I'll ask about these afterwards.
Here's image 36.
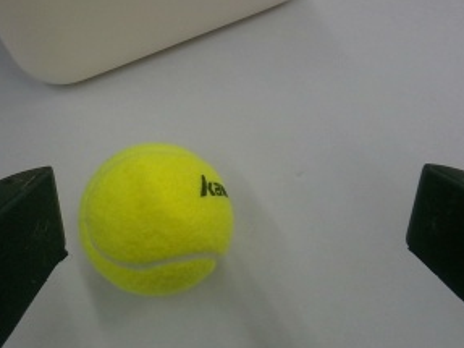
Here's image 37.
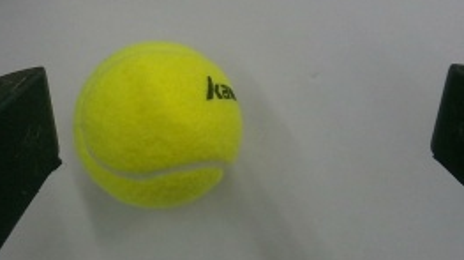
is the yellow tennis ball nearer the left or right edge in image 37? left
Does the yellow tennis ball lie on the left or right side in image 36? left
